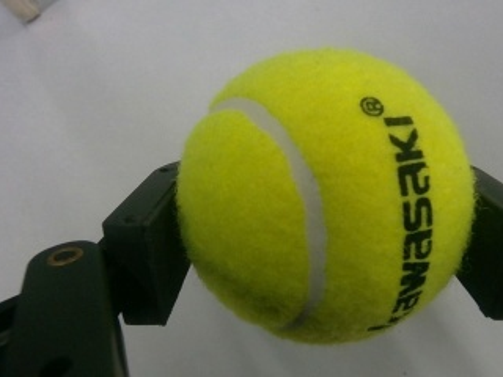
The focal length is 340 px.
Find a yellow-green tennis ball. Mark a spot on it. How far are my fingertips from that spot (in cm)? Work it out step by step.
Where the fingertips would meet: at (315, 214), depth ~ 11.2 cm
Yellow-green tennis ball: at (324, 198), depth ~ 6.0 cm
Ahead = object depth - fingertip depth = 6.0 - 11.2 = -5.2 cm
Right of the fingertips ~ -0.3 cm
Down from the fingertips ~ -0.7 cm
Straight-line distance = sqrt(ahead**2 + right**2 + down**2) = sqrt((-5.2)**2 + (-0.3)**2 + (-0.7)**2) = 5.3 cm
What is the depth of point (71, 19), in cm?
17.4
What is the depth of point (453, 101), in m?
0.14
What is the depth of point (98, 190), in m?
0.16
